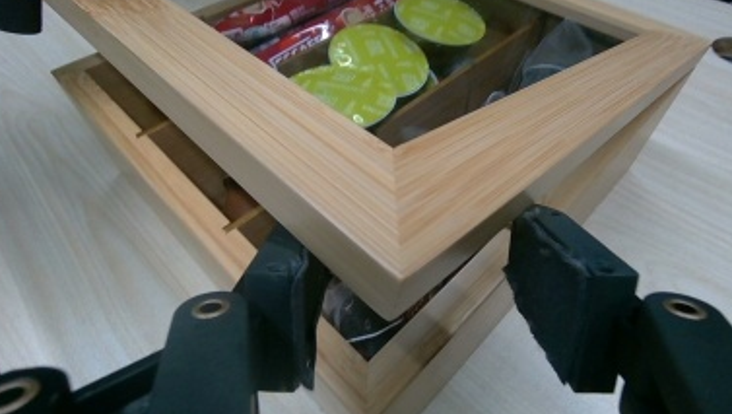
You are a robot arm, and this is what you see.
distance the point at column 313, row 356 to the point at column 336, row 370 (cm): 2
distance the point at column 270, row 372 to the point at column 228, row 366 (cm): 2
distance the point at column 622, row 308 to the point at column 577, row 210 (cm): 13
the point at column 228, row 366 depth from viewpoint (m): 0.06
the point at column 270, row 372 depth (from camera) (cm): 8
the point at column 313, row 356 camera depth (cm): 8
